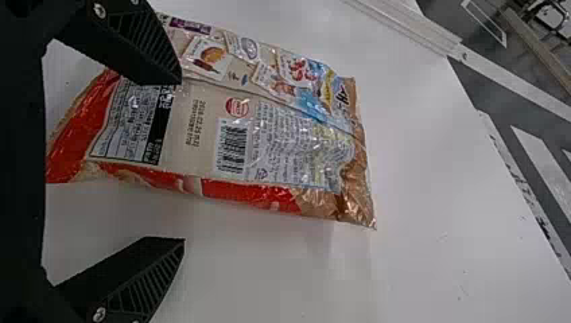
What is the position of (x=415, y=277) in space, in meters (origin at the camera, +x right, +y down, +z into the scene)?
(0.109, 0.103, 0.253)

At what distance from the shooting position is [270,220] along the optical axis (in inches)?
8.66

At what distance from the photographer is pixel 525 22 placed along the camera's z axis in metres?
6.84

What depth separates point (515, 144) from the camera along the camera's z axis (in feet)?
8.79

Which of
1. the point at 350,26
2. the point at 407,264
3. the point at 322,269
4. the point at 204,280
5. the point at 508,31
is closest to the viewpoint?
the point at 204,280

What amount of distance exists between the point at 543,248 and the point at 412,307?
0.27 m

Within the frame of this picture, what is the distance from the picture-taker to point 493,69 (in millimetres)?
3827

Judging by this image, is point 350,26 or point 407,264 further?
point 350,26

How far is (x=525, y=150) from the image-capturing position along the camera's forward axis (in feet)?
8.91

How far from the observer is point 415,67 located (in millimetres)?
523

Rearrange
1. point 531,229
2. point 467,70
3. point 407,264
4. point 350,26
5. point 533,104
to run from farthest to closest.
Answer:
point 533,104 > point 467,70 > point 350,26 > point 531,229 > point 407,264

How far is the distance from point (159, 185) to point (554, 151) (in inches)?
161.51

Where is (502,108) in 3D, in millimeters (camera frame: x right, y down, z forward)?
(2271, -555, 3094)

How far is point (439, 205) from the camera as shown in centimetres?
32.7

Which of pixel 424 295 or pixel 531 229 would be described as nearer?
pixel 424 295

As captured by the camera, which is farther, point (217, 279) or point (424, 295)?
point (424, 295)

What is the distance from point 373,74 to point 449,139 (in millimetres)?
145

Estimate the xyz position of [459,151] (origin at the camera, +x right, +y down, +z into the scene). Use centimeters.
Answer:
(24.5, -1.3, 42.0)

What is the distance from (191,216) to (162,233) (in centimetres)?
2.1

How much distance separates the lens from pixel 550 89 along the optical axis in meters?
4.76

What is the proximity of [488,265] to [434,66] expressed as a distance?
1.316ft

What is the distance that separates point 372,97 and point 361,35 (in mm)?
159

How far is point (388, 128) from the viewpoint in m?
0.37
